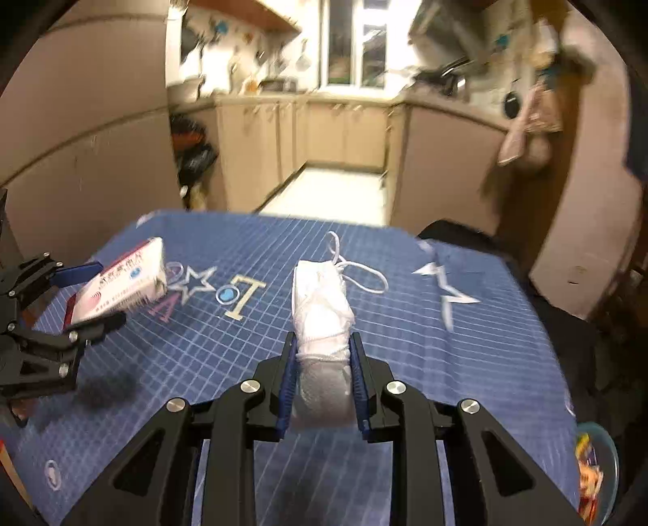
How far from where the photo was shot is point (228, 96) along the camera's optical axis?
0.871 metres

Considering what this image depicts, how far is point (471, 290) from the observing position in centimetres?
36.9

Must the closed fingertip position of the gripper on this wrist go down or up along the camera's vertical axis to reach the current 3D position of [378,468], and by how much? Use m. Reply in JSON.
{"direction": "down", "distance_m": 0.103}

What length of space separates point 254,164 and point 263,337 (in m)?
1.373

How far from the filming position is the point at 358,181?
2.175 meters

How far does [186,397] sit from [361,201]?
1806mm

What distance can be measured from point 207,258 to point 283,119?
169.0cm

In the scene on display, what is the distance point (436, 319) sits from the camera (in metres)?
0.250

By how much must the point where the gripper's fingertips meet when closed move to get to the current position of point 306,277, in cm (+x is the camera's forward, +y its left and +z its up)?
(0.3, 1.0, 3.6)

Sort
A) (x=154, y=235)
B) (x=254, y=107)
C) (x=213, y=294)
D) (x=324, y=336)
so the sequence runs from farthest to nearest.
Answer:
(x=254, y=107), (x=154, y=235), (x=213, y=294), (x=324, y=336)

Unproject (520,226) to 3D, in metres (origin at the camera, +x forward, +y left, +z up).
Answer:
(0.761, -0.791, 0.201)

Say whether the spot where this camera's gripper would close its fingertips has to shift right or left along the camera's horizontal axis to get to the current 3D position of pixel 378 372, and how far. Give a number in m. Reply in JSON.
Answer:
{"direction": "right", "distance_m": 0.020}

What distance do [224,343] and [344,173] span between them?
7.901 ft

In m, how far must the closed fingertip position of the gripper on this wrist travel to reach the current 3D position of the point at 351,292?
0.153

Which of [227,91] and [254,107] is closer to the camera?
[254,107]

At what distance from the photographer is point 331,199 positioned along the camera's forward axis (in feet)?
5.976

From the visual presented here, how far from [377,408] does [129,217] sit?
0.752 metres

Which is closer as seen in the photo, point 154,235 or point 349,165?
point 154,235

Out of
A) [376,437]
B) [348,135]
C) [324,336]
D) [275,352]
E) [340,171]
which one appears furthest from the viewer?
[340,171]

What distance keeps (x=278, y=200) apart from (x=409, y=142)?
46.60 inches

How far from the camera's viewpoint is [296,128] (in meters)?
1.873

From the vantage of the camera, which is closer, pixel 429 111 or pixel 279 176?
pixel 429 111

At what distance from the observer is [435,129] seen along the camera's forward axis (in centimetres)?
75.1

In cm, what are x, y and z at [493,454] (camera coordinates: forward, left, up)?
(4.6, -5.0, -5.3)

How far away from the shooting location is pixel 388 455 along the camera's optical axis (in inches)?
5.71

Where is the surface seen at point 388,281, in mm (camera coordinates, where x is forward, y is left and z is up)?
(295, -77, -6)

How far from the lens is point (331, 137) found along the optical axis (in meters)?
2.172
